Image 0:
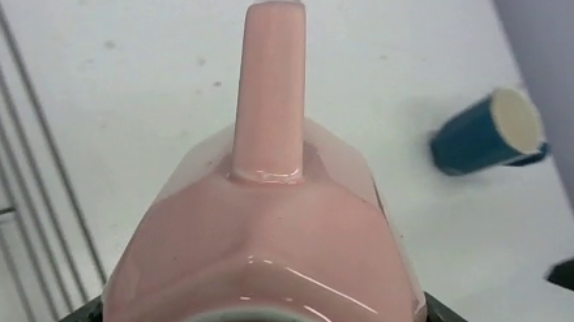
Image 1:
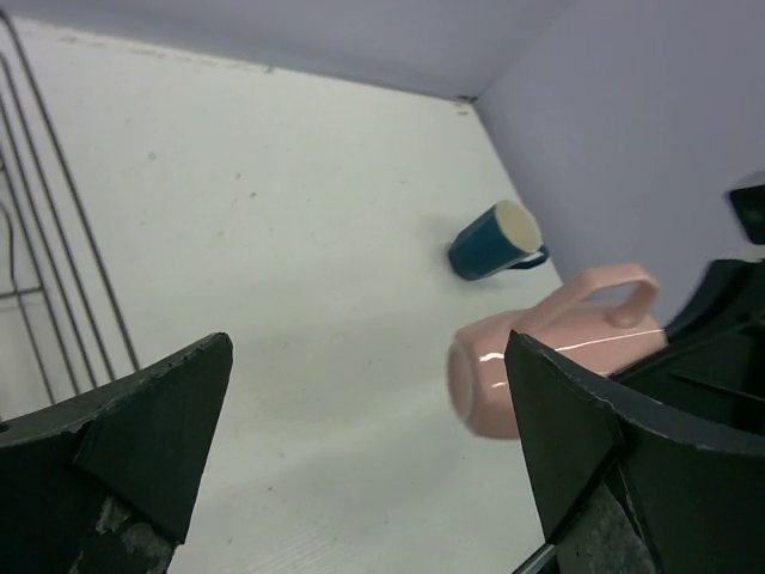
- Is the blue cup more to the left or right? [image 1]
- Right.
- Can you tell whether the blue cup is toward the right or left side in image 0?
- Right.
